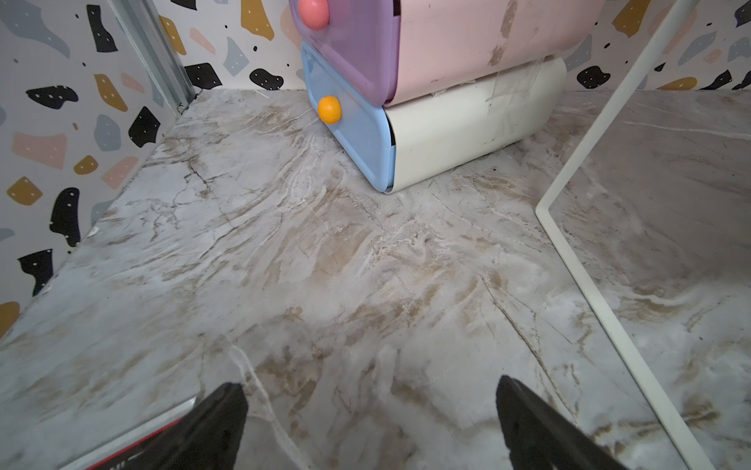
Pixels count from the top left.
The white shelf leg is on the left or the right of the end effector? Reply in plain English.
Right.
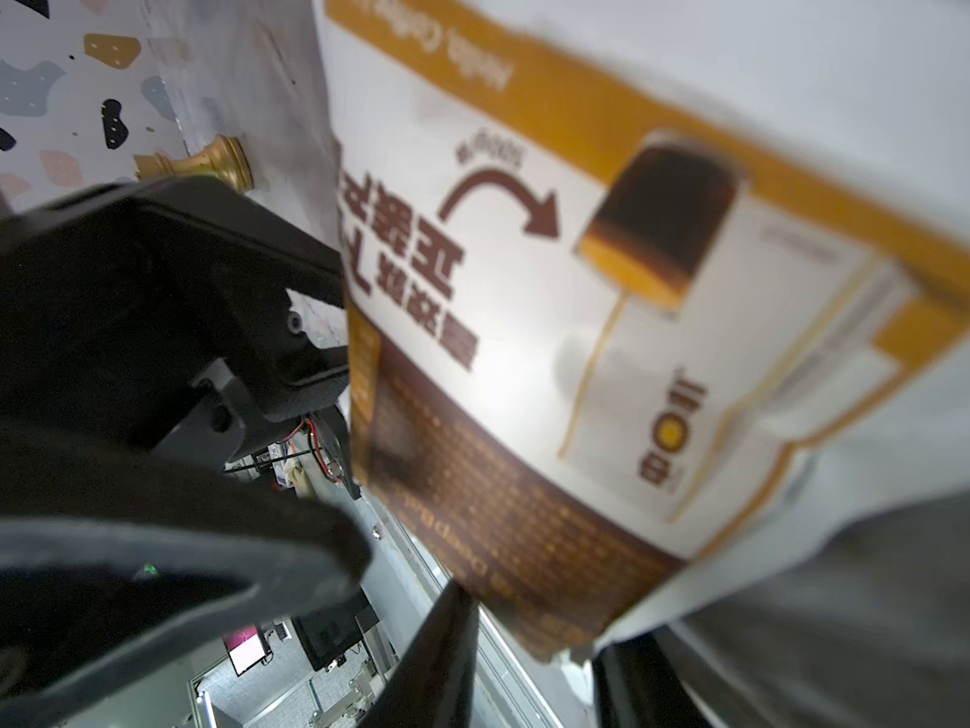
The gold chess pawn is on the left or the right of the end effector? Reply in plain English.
Left.
